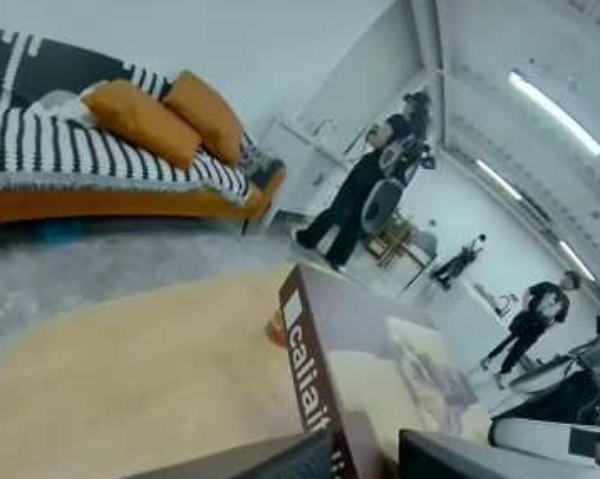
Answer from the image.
Q1. Give the depth of point column 594, row 216 relative to the camera.
A1. 8.4 feet

Q2. I need to know: is point column 155, row 411 over 2 feet from the camera? Yes or no?
A2. no

Q3. Which lies at the greater depth: point column 210, row 151 or point column 589, row 293?
A3. point column 589, row 293

Q4. Say how far point column 594, row 216 is from point column 280, row 218.
A4. 16.1 feet

Q5. What's the distance from my viewpoint to point column 419, row 245?
A5. 10.9 feet

Q6. So how far away from us is point column 501, row 365 in this picture?
A6. 7.7 feet

Q7. Give me the depth of point column 280, row 218.
A7. 8.7 feet

